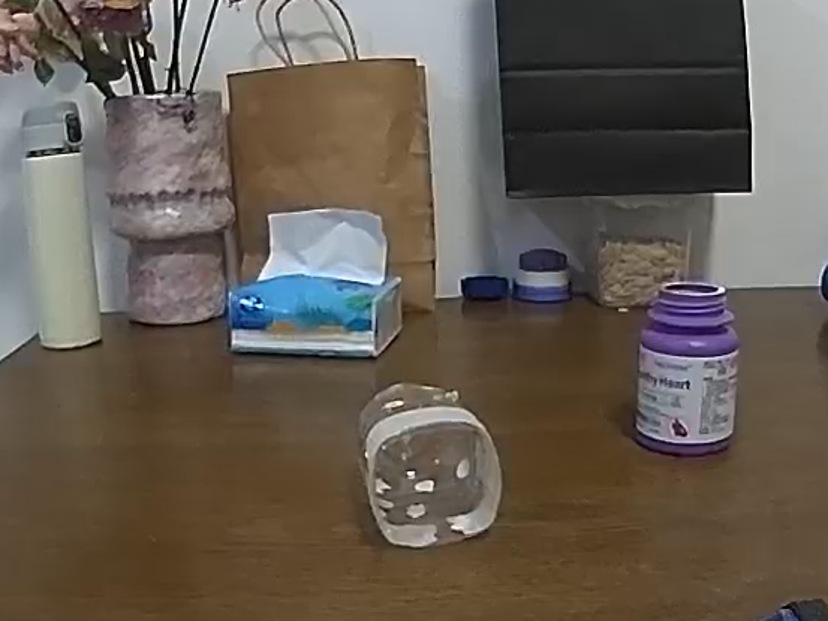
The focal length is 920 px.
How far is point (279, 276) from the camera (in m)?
0.838
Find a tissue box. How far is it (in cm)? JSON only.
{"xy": [288, 311], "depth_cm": 79.6}
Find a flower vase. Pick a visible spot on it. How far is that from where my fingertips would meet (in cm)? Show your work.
Where the fingertips would meet: pixel (359, 574), depth ≈ 13.1 cm
Flower vase: pixel (171, 177), depth ≈ 90.2 cm
Ahead = object depth - fingertip depth = 90.2 - 13.1 = 77.1 cm
Right of the fingertips ≈ -18.9 cm
Down from the fingertips ≈ -19.2 cm
Straight-line distance = √(ahead² + right² + down²) = √(77.1² + (-18.9)² + (-19.2)²) = 81.7 cm
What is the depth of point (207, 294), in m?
0.955
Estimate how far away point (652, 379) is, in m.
0.549
